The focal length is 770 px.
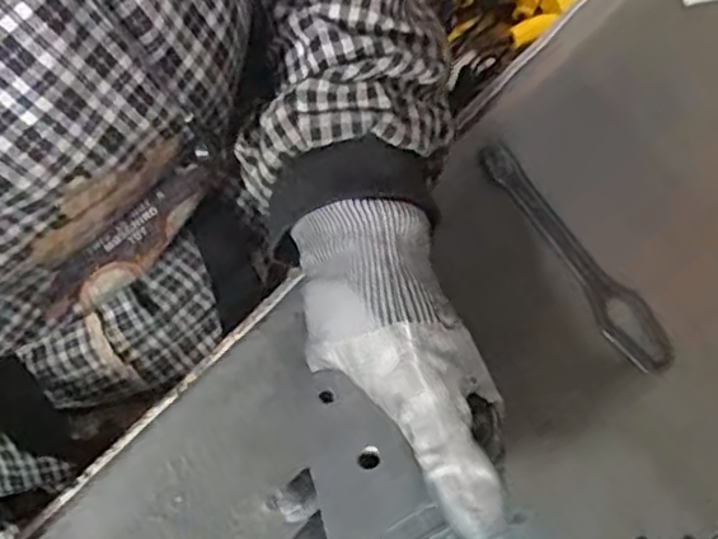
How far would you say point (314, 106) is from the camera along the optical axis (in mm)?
327

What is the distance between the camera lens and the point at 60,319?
36.1 centimetres

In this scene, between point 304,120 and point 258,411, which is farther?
point 258,411

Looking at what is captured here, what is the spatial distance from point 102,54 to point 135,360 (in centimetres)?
23.8

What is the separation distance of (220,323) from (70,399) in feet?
0.326

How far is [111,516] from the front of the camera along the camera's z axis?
35.7 centimetres

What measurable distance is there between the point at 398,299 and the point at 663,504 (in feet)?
0.589

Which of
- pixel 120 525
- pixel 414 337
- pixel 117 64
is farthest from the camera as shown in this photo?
pixel 120 525

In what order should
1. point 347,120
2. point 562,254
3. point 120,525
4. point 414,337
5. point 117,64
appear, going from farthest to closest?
point 562,254 → point 120,525 → point 347,120 → point 414,337 → point 117,64

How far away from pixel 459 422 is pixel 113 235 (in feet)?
0.594

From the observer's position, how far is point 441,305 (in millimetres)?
304

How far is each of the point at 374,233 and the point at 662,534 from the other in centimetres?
20.4

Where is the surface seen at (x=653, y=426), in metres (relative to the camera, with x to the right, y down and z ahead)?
(0.145, 0.077, 0.377)

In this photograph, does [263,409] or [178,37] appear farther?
[263,409]

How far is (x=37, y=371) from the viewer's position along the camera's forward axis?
1.380 ft

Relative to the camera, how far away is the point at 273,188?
0.341 m

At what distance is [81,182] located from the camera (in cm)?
27.1

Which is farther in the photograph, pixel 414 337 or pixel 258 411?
pixel 258 411

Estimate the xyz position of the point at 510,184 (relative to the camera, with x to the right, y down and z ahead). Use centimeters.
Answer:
(8.0, -4.5, 40.5)

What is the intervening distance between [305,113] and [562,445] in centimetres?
20.4

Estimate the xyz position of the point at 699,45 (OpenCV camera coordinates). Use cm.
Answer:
(20.0, -13.2, 44.9)

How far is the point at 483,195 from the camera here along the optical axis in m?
0.413

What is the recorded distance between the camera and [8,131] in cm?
24.2
